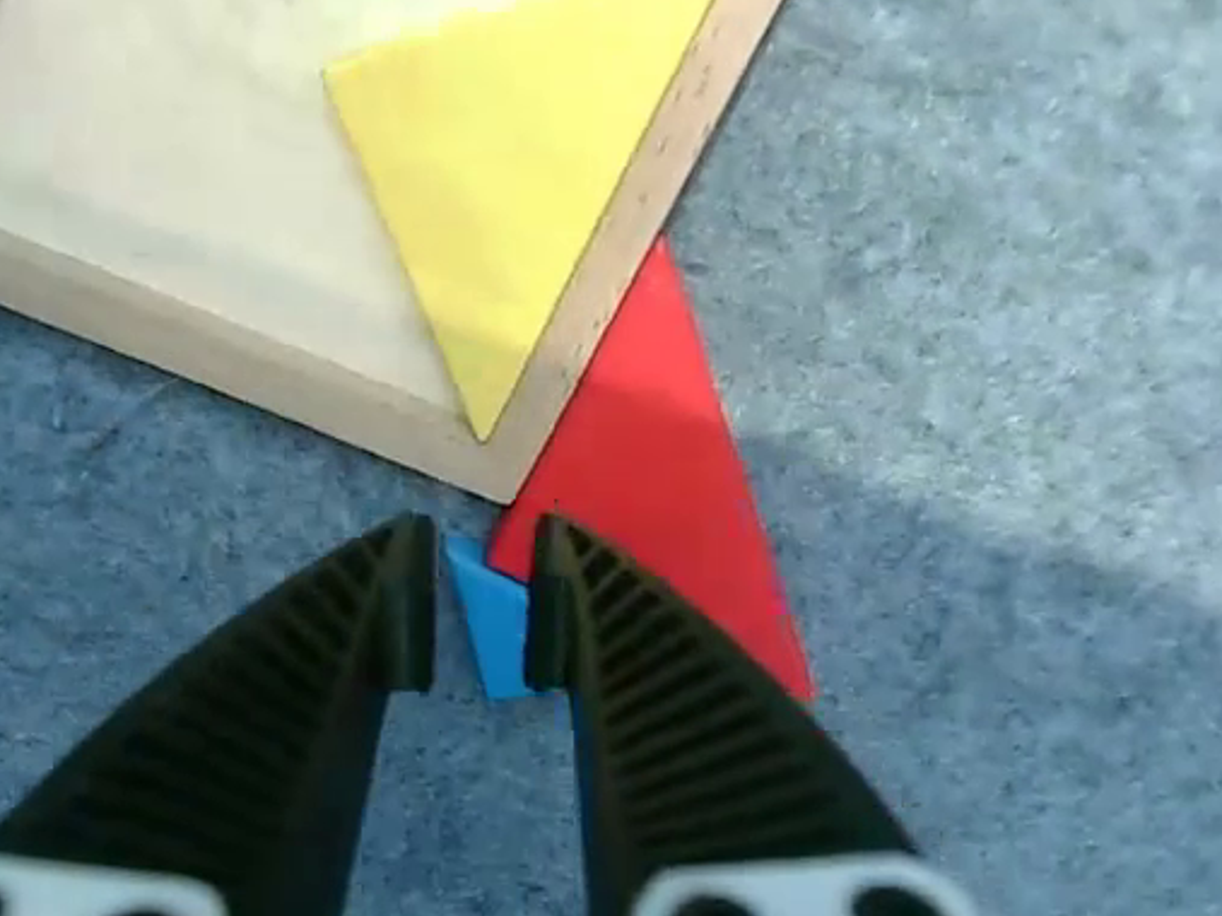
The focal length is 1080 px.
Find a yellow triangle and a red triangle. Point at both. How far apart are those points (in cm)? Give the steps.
Yellow triangle: at (495, 126), depth ~ 16.6 cm
Red triangle: at (639, 466), depth ~ 18.7 cm
Offset across the image ~ 6.0 cm
Depth offset = 18.7 - 16.6 = 2.1 cm
Total distance = sqrt(offset across the image**2 + depth offset**2) = sqrt(6.0**2 + 2.1**2) = 6.4 cm
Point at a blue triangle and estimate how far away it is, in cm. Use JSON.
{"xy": [490, 596], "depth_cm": 20.2}
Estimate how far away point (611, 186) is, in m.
0.17
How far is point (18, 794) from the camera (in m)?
0.23
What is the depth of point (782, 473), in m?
0.20
